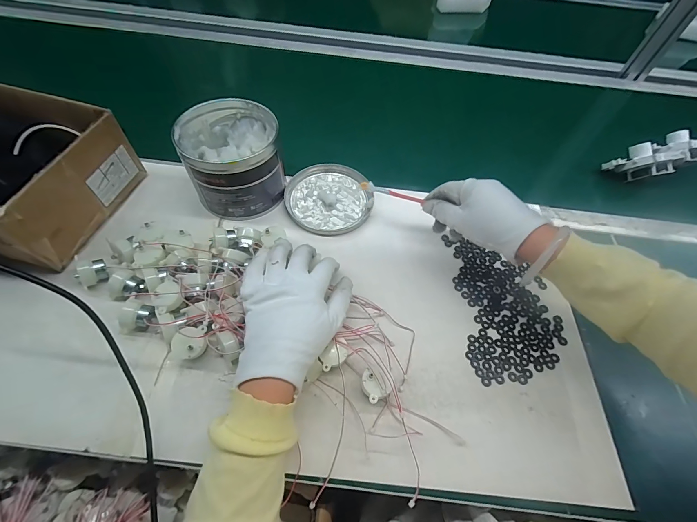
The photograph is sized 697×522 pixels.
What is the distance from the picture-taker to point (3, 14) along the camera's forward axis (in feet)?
2.359

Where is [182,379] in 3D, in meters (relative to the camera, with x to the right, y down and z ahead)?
(-0.174, 0.125, 0.333)

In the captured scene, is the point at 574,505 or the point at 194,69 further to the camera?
the point at 194,69

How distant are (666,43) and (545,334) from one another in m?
0.724

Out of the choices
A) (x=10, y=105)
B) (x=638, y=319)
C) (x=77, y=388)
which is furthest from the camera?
(x=10, y=105)

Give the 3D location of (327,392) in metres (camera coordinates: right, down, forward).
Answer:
(-0.022, 0.139, 0.332)

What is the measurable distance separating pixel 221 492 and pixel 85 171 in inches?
15.06

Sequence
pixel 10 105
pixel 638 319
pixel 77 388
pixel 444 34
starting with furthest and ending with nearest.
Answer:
pixel 444 34, pixel 10 105, pixel 77 388, pixel 638 319

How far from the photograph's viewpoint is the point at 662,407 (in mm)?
343

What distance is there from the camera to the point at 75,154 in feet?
1.186

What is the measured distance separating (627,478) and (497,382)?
13.9cm

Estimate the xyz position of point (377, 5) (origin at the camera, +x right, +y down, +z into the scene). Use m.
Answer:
(0.092, -0.804, 0.995)

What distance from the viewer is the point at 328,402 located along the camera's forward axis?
12.92 inches

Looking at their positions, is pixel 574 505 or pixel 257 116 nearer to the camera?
pixel 574 505

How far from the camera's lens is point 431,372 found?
1.155 ft

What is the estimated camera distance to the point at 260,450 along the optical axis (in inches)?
9.85

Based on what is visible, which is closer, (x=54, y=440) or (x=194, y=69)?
(x=54, y=440)

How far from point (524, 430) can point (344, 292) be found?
0.763 feet

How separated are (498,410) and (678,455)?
18.1 cm

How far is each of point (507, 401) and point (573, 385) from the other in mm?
81

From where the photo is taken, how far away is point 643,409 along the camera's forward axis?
1.128 ft

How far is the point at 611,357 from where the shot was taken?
0.370 meters

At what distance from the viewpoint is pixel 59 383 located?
32.0cm
